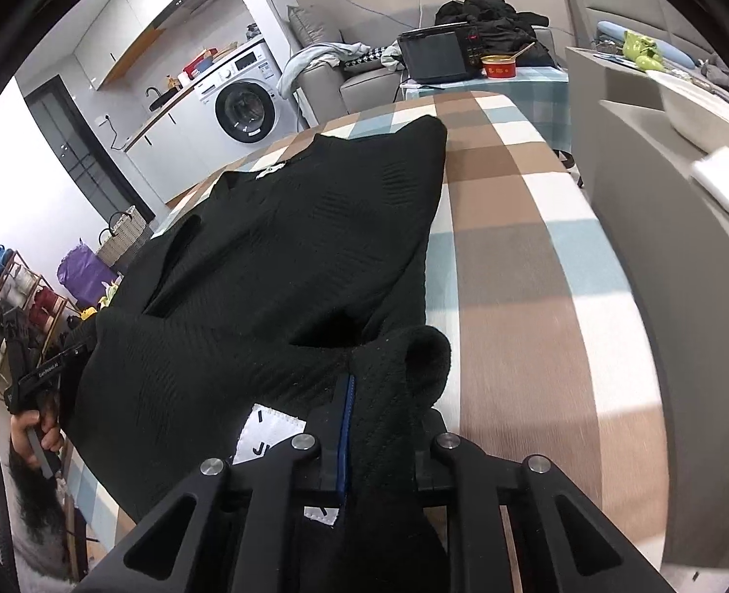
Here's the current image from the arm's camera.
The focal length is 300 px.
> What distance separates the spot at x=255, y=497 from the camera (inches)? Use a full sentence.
Relative to the camera, the spot at x=255, y=497 sits at a depth of 2.2 inches.
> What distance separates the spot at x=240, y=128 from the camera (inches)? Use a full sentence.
Relative to the camera, the spot at x=240, y=128 sits at a depth of 78.2 inches.
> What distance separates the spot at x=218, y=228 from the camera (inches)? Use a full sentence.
Relative to the camera, the spot at x=218, y=228 sits at a depth of 12.9 inches.
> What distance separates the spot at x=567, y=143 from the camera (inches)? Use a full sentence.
Relative to the camera, the spot at x=567, y=143 sits at a depth of 33.4 inches.
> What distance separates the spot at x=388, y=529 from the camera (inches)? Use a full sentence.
Relative to the camera, the spot at x=388, y=529 sits at a depth of 3.1 inches.
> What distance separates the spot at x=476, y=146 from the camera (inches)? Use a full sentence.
Relative to the camera, the spot at x=476, y=146 sits at a depth of 11.3 inches.
